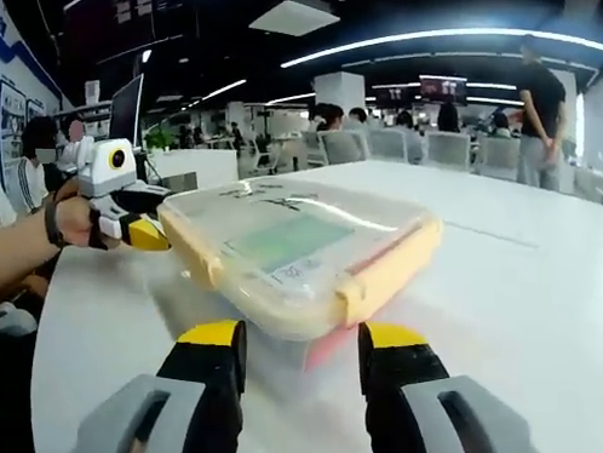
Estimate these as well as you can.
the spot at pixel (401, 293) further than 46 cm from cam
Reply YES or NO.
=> NO
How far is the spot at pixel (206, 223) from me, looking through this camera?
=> approx. 19.2 cm
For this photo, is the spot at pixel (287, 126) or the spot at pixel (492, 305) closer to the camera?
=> the spot at pixel (492, 305)
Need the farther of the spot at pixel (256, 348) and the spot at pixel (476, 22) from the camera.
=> the spot at pixel (476, 22)
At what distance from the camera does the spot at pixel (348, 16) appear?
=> approx. 270.4 cm
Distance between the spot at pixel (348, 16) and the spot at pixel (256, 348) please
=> approx. 404.0 cm
